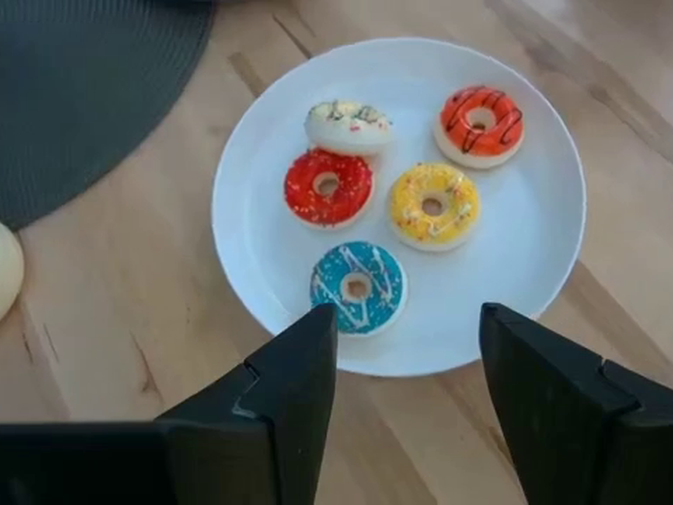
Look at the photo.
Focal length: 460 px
Query: From the camera's spot, on which side of the yellow donut at (435, 183) should I tell someone to look for the red donut at (325, 205), left or right?
Result: left
Query: From the camera's view, which of the two is not the leftmost: the red donut at (325, 205) or the yellow donut at (435, 183)?
Result: the yellow donut
